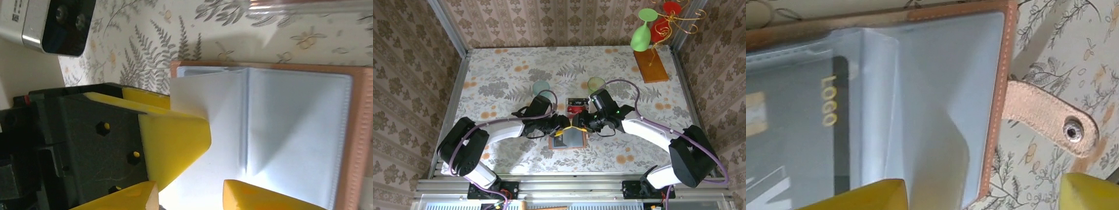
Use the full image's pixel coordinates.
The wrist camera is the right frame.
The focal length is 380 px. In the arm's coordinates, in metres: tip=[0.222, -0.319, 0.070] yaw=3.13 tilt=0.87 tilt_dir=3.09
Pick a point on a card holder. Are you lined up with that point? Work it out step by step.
Card holder: pixel (944, 64)
Going straight down, the gripper lands at: (875, 124)
Error right in the picture ≈ 0.032 m
Error up in the picture ≈ 0.007 m
Picture right, in the arm's axes = (cos(yaw), sin(yaw)) = (cos(3.13), sin(3.13)) = (-1.000, 0.012)
Picture up, in the arm's axes = (-sin(yaw), cos(yaw)) = (-0.012, -1.000)
Move = error right * picture right + error up * picture up = 0.032 * (-1.000, 0.012) + 0.007 * (-0.012, -1.000) = (-0.032, -0.007) m
Target = tip + move = (0.222, -0.319) + (-0.032, -0.007) = (0.190, -0.326) m
Distance to move = sqrt((-0.032)^2 + (-0.007)^2) = 0.033 m
Lined up (within 0.02 m)? 0.033 >= 0.02, so no
